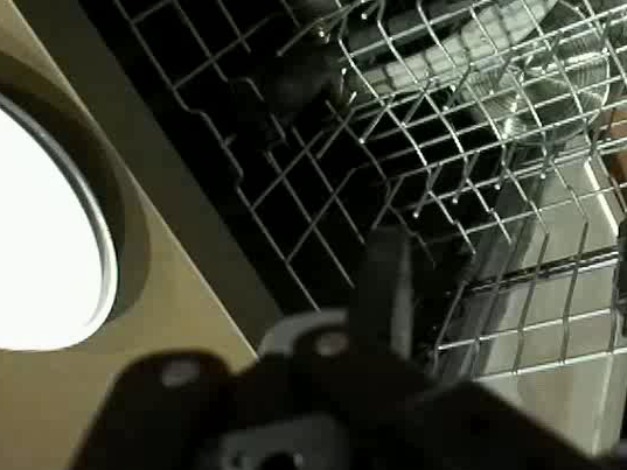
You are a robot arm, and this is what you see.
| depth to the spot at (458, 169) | 82 centimetres |
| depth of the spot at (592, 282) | 74 centimetres |
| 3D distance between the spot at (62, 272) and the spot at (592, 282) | 43 centimetres |
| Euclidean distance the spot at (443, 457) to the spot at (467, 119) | 72 centimetres |
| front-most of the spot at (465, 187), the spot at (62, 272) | the spot at (62, 272) |
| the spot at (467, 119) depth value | 79 centimetres |
